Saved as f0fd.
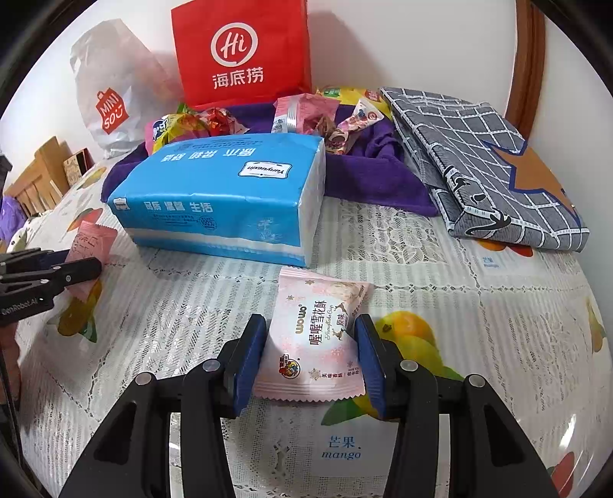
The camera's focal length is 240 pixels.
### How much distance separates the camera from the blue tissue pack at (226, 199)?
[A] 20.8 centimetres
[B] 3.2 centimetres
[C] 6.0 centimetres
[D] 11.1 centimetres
D

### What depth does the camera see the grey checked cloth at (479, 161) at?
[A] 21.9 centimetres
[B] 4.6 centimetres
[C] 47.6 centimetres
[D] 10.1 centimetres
A

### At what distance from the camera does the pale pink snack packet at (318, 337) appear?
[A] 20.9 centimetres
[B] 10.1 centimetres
B

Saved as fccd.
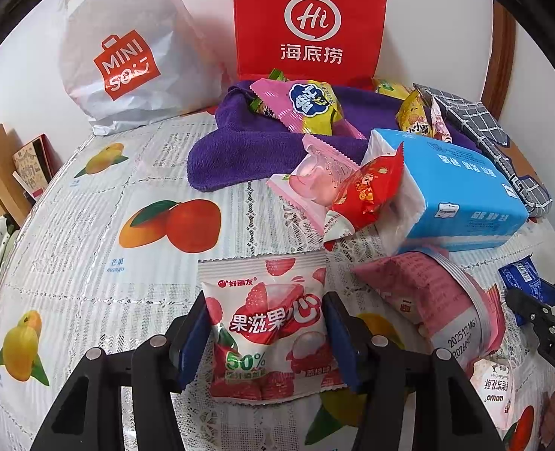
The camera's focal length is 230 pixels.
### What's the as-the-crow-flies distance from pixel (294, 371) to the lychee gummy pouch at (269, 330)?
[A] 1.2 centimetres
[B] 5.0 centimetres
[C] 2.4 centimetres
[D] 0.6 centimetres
C

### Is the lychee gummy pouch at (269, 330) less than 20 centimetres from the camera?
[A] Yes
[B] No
A

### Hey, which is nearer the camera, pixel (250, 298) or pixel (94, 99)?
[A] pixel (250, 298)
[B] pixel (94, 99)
A

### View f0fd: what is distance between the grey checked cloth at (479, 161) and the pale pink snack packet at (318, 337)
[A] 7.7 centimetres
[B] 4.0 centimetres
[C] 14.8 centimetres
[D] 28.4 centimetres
D

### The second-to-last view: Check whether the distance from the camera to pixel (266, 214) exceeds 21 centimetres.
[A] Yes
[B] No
B

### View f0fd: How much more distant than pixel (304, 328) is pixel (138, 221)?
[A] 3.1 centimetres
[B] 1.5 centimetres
A

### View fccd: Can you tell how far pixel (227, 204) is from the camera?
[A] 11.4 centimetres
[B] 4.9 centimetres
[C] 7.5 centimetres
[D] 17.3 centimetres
D

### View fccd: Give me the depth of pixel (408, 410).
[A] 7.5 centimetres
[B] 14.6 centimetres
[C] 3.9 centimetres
A

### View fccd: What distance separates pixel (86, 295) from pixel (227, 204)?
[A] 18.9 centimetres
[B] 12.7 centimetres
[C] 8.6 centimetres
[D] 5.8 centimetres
B

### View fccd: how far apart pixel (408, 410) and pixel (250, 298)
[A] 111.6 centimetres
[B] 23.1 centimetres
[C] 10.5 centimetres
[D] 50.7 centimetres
C

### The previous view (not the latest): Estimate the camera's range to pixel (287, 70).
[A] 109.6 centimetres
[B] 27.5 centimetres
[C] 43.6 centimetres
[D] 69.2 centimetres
B

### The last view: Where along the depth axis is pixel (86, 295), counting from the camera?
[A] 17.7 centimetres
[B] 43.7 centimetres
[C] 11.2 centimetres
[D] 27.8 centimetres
C

